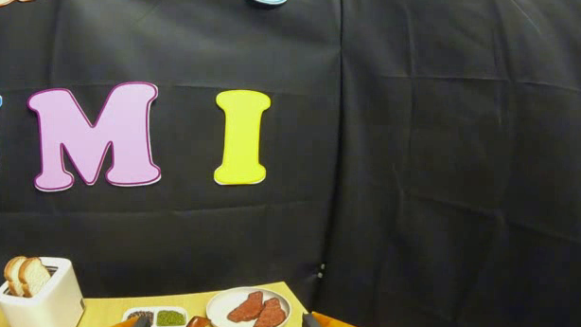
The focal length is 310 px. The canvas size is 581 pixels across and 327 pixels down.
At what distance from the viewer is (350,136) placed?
997 mm

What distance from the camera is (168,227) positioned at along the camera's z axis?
79.6 cm

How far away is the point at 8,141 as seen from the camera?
0.556m

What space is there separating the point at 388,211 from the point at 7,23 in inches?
52.53

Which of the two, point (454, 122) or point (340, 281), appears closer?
point (454, 122)

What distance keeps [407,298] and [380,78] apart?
0.766 metres

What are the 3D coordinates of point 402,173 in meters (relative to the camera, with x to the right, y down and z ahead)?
(0.337, 0.029, 0.866)

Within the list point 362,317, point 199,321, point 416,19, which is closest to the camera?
point 199,321

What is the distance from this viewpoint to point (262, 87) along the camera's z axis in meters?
0.895

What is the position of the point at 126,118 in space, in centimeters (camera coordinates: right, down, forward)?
(-42.8, -14.6, 71.6)

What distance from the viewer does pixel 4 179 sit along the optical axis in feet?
1.823

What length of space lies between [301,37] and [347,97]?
27.3 centimetres

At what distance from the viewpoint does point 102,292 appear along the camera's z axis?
710 mm

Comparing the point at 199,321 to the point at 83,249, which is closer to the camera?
the point at 199,321

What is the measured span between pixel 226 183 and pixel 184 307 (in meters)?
0.413

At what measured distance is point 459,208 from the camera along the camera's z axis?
72.1cm

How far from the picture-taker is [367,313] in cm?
89.7

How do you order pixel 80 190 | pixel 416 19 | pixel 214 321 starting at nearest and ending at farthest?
pixel 214 321 < pixel 80 190 < pixel 416 19

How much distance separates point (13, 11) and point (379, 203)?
132.1cm

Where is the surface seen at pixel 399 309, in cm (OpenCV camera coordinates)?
(36.9, 49.4, 81.0)

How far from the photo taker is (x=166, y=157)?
0.778 metres

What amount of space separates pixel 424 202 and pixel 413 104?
31.3 centimetres

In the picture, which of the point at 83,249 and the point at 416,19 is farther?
the point at 416,19
